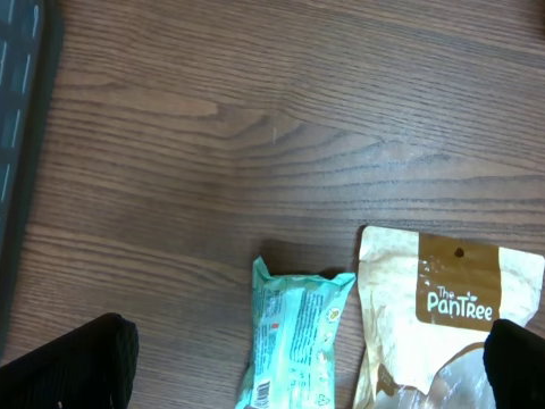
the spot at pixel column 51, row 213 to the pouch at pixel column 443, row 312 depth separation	4.9cm
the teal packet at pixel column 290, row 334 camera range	27.3cm
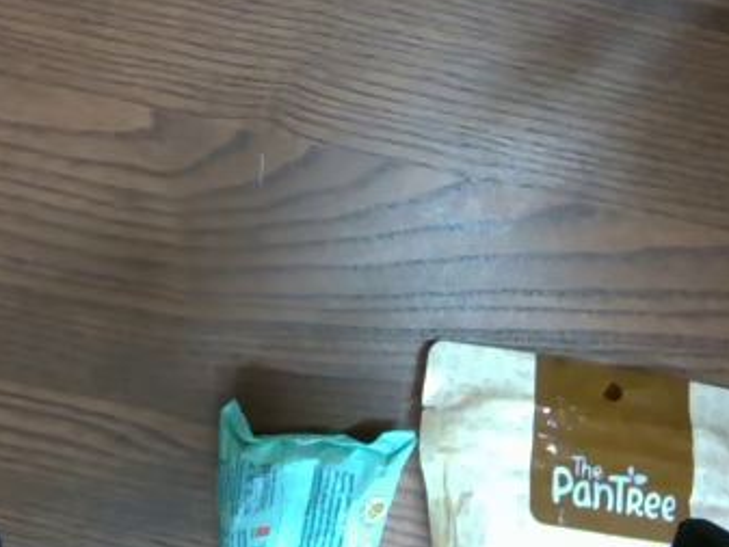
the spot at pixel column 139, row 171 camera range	28.5cm
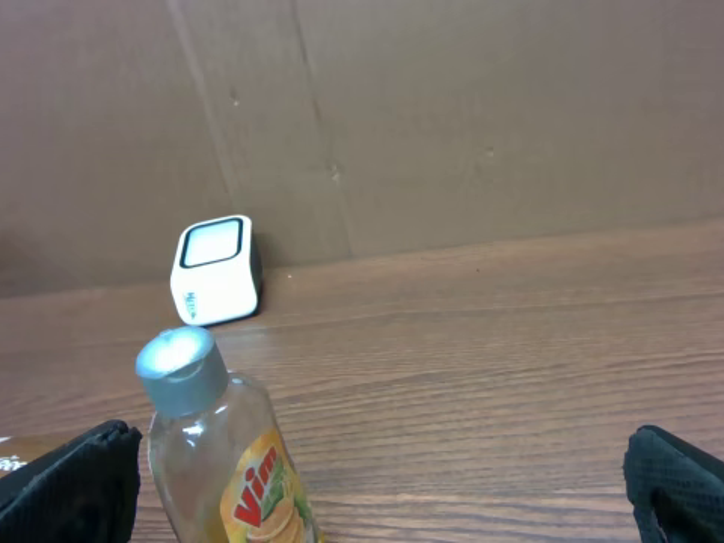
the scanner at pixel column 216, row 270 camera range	54.7cm
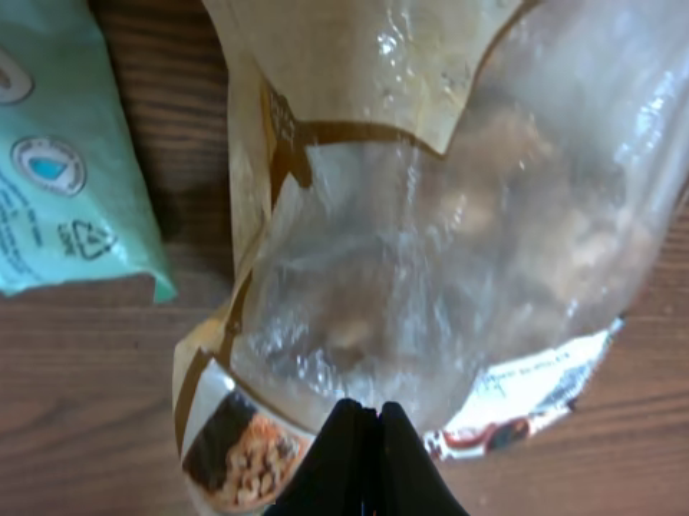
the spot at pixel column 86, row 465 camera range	18.3cm
